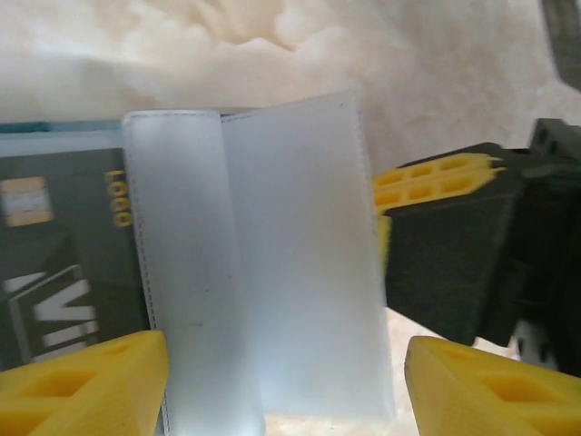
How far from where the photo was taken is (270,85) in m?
0.14

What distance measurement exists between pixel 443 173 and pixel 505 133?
178 mm

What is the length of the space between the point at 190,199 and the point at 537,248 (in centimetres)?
10.3

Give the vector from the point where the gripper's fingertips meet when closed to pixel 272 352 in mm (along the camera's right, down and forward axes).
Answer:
(-5, 12, 30)

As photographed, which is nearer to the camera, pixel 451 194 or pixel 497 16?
pixel 451 194

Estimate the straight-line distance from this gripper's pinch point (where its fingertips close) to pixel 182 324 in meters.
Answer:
0.03

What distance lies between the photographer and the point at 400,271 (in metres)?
0.12

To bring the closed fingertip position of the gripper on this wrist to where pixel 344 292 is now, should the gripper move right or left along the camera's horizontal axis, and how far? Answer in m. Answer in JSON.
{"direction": "right", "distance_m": 0.018}

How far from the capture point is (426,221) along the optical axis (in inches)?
4.25

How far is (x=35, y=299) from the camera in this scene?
0.09m

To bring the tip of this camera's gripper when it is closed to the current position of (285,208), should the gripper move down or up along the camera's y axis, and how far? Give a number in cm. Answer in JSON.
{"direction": "up", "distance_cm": 3.8}

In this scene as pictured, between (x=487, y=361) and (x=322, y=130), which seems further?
(x=322, y=130)

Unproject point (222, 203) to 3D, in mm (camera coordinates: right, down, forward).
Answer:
(-19, -6, 111)

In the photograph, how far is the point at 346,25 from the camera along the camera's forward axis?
163 millimetres

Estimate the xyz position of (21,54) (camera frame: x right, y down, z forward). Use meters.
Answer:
(-0.069, -0.044, 0.093)

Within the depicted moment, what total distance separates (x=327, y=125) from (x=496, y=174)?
5.5 cm

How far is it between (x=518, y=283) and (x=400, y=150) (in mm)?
99

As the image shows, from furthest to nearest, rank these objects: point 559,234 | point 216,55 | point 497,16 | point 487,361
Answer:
point 497,16
point 216,55
point 559,234
point 487,361

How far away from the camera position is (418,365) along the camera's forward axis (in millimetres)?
87

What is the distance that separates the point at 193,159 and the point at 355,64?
0.10 meters

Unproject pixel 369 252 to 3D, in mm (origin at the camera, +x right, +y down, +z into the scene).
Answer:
(25, 9, 106)

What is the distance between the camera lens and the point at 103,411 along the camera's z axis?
63 millimetres

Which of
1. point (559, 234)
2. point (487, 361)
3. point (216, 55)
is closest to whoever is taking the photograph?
point (487, 361)

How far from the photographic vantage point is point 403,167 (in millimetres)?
147

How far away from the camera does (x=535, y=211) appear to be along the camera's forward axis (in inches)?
3.96

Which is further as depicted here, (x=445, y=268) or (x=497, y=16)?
(x=497, y=16)

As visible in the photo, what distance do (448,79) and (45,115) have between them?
0.21 meters
